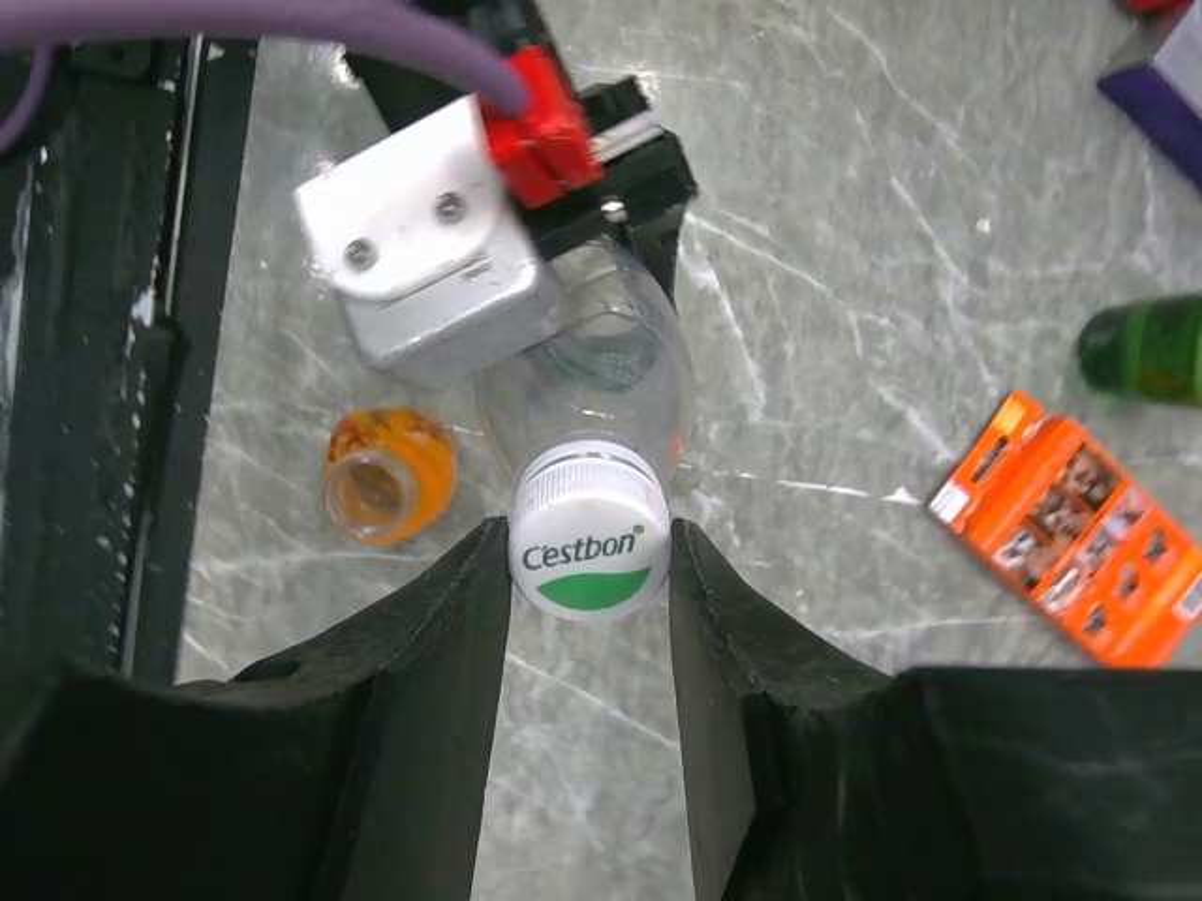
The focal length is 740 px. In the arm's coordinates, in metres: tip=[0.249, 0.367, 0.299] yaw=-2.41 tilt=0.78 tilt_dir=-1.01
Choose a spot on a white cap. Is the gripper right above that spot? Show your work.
White cap: at (590, 524)
Where the gripper would land: (588, 537)
Offset right in the image ≈ 0.000 m
Offset up in the image ≈ 0.006 m
Image right, in the arm's axes = (cos(yaw), sin(yaw)) = (cos(-2.41), sin(-2.41)) = (-0.744, -0.668)
Image up, in the arm's axes = (-sin(yaw), cos(yaw)) = (0.668, -0.744)
Move = offset right × image right + offset up × image up = 0.000 × (-0.744, -0.668) + 0.006 × (0.668, -0.744) = (0.004, -0.004) m
New position = tip + move = (0.249, 0.367) + (0.004, -0.004) = (0.253, 0.363) m
Distance to move = √(0.004² + (-0.004)²) = 0.006 m
Lined up (within 0.02 m)? 0.006 < 0.02, so yes
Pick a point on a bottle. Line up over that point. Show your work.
Bottle: at (389, 458)
Where the gripper would land: (588, 537)
Offset right in the image ≈ -0.064 m
Offset up in the image ≈ -0.006 m (measured in the arm's xy plane; from this camera angle, the point appears above the landing spot)
Image right, in the arm's axes = (cos(yaw), sin(yaw)) = (cos(-2.41), sin(-2.41)) = (-0.744, -0.668)
Image up, in the arm's axes = (-sin(yaw), cos(yaw)) = (0.668, -0.744)
Move = offset right × image right + offset up × image up = -0.064 × (-0.744, -0.668) + (-0.006) × (0.668, -0.744) = (0.044, 0.047) m
New position = tip + move = (0.249, 0.367) + (0.044, 0.047) = (0.293, 0.414) m
Distance to move = √(0.044² + 0.047²) = 0.064 m
Lined up before the move (within 0.02 m)? 0.064 ≥ 0.02, so no
